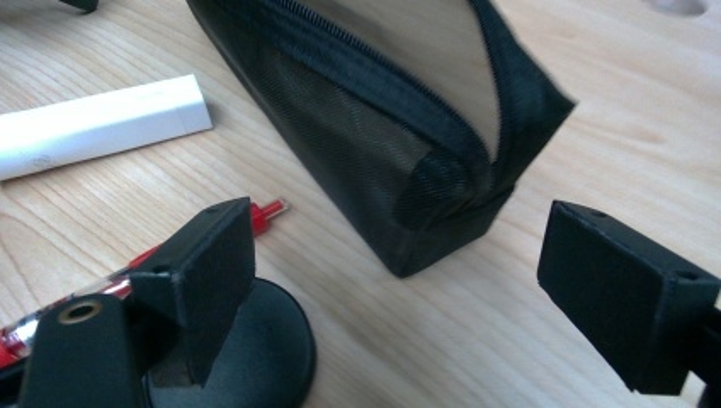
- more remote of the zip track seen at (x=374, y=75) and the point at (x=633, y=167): the point at (x=633, y=167)
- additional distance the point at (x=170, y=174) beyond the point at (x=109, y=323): 4 in
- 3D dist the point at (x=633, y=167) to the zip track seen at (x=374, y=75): 6 in
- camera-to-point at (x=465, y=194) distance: 4 in
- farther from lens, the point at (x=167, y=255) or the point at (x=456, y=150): the point at (x=456, y=150)
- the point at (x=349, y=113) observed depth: 4 in
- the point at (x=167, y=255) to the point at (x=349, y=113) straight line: 2 in
